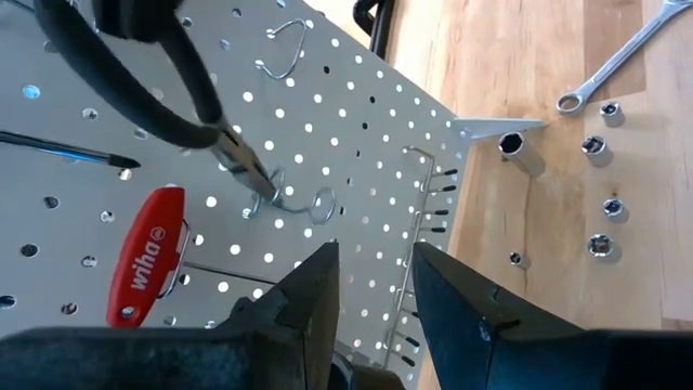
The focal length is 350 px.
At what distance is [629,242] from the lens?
0.859 ft

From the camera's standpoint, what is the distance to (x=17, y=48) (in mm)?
176

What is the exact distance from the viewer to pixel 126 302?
0.17 meters

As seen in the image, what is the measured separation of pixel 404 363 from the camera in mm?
297

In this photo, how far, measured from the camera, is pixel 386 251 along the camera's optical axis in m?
0.30

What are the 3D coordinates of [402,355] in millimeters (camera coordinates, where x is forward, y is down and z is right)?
(298, 135, 46)

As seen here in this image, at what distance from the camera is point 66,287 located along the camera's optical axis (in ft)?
0.61

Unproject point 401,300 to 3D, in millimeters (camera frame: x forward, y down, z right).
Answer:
(308, 91, 46)

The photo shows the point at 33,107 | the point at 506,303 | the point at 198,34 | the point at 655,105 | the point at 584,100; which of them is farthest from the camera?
the point at 584,100

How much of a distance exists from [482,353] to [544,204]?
29.4 centimetres

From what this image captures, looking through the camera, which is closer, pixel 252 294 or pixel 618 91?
pixel 252 294

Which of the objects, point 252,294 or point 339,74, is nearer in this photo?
point 252,294

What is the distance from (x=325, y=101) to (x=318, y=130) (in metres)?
0.02

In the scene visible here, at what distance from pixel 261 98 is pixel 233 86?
0.02m

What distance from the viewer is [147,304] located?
0.18m

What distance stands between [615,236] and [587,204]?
3.3 cm

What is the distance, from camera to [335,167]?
10.81 inches
